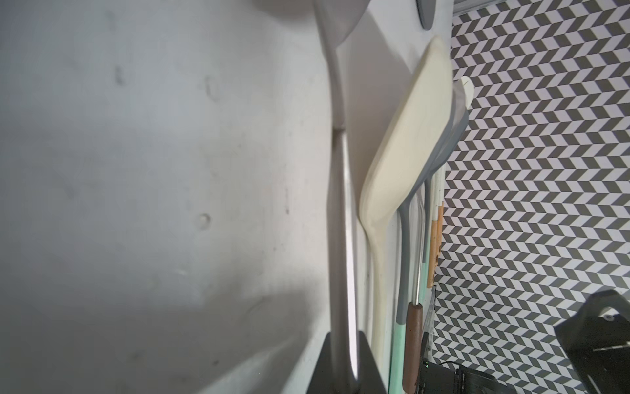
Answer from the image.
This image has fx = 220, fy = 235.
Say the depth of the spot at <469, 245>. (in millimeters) roughly 640 millimeters
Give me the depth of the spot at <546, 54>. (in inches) roughly 20.4 inches
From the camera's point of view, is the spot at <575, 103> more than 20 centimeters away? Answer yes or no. yes
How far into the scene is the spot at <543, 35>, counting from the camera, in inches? roughly 20.3 inches
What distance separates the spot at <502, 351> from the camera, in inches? roughly 25.1 inches
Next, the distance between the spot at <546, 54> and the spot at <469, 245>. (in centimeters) roughly 47.1 centimeters
